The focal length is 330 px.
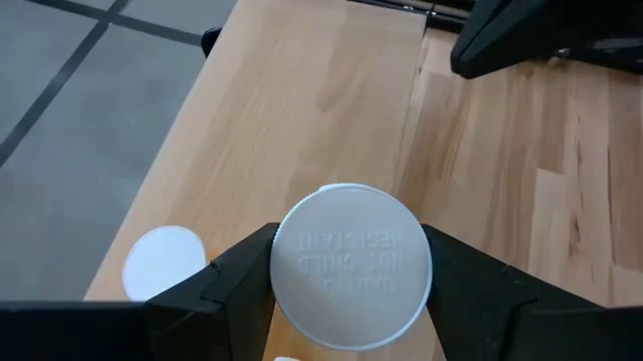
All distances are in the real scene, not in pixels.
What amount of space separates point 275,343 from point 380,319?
0.158 m

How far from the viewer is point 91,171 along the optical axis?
1.390m

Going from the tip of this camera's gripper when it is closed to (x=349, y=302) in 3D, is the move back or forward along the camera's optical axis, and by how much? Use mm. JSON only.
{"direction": "back", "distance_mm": 22}

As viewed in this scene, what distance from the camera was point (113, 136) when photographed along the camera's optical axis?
145.9 cm

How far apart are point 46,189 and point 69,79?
1.920 ft

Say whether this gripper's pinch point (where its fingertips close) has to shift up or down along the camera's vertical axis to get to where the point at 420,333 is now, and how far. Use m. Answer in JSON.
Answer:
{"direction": "down", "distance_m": 0.148}

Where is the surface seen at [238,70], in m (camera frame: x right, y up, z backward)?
(-0.080, 0.107, -0.307)

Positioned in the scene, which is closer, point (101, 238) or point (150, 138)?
point (101, 238)

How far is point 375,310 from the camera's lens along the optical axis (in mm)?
87

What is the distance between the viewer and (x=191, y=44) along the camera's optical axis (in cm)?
166.9

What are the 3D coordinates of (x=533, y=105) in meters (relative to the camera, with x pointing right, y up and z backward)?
(0.305, 0.112, -0.467)

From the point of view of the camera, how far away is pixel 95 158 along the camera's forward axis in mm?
1414

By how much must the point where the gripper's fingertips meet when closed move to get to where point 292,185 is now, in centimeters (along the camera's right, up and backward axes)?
(-3.5, 1.8, -15.3)

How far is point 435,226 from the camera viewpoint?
404 mm

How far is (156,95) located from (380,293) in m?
1.728

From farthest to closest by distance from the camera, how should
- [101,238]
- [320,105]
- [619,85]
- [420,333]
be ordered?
[101,238], [619,85], [420,333], [320,105]

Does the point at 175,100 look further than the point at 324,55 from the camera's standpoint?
Yes

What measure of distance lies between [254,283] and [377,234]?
0.036 meters

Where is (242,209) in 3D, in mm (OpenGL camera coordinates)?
(-63, -20, -255)

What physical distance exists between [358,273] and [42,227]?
166.8 cm

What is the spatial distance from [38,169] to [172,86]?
0.672 m

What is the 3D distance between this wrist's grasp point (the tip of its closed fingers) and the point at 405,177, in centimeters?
33.4

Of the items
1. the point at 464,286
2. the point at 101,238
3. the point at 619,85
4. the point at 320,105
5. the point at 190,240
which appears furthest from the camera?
the point at 101,238

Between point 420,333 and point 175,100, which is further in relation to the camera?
point 175,100

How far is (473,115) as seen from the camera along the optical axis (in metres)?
0.462

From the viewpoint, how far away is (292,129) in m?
0.282

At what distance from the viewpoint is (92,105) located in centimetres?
152.5
